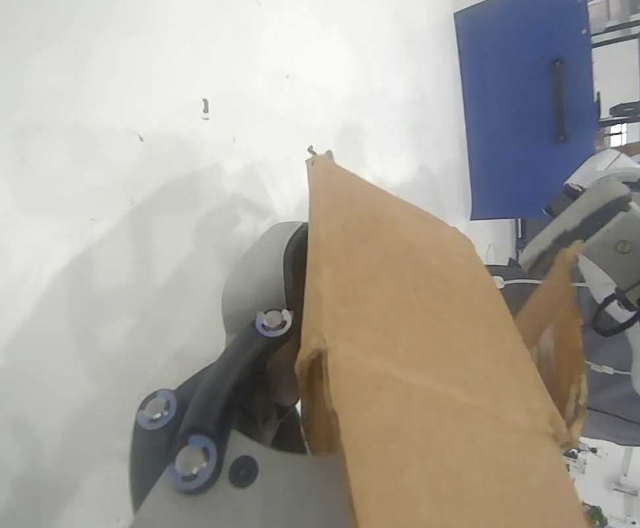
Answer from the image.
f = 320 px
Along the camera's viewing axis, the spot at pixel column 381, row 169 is 0.328 m out.
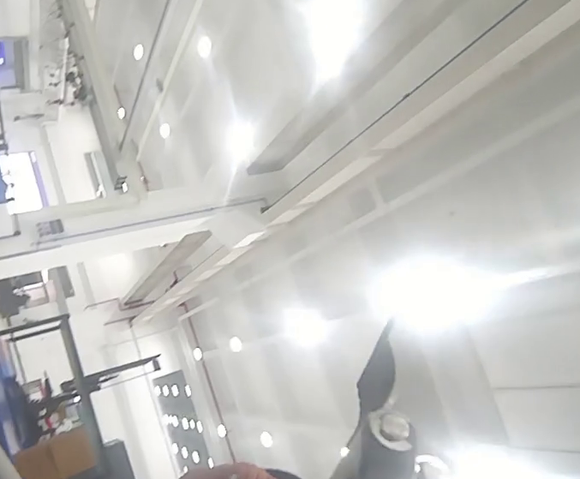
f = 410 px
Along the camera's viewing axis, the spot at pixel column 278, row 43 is 6.363 m out.
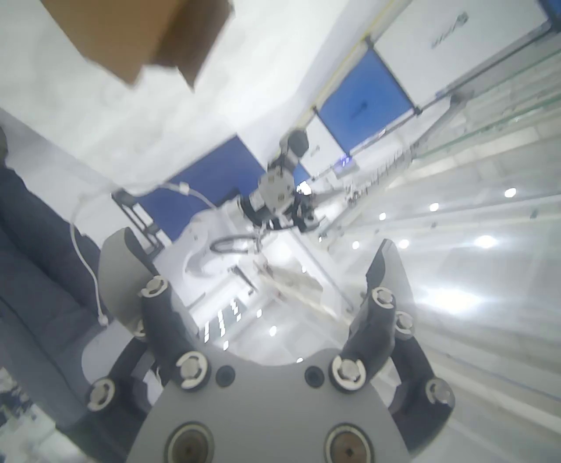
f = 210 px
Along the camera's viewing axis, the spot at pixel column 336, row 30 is 1.935 m out.
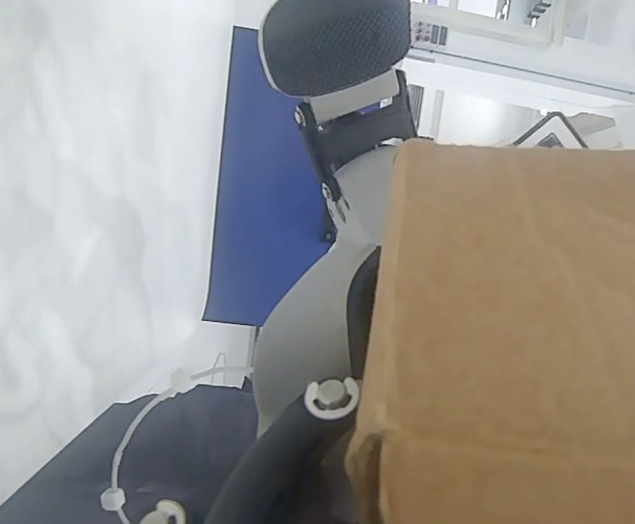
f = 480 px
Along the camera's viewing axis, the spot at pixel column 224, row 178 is 0.643 m out.
